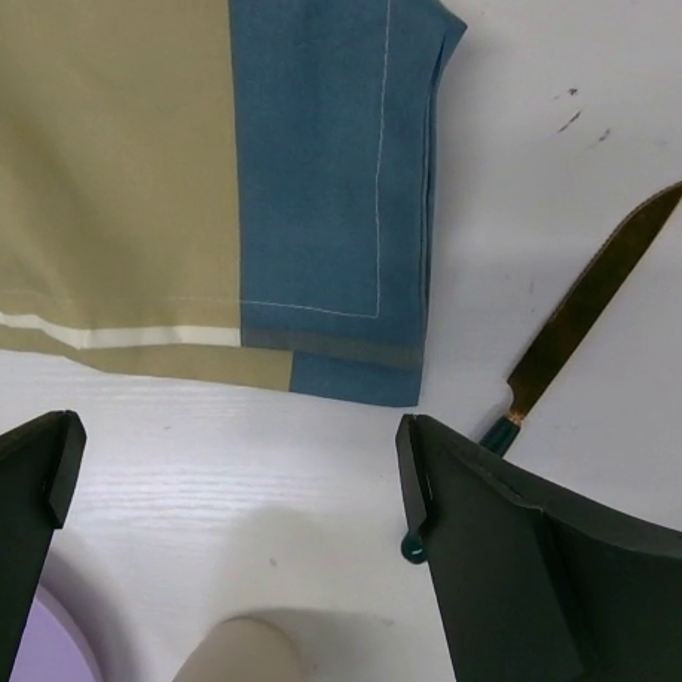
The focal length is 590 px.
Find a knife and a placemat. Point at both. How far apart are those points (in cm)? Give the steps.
Knife: at (589, 306), depth ≈ 24.5 cm
Placemat: at (143, 164), depth ≈ 24.7 cm
Gap in the image plane ≈ 19.8 cm
Depth gap = 24.7 - 24.5 = 0.2 cm
Straight-line distance = √(gap in the image plane² + depth gap²) = √(19.8² + 0.2²) = 19.8 cm
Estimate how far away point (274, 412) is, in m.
0.277
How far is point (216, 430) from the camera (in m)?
0.283
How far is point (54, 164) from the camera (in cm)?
24.5
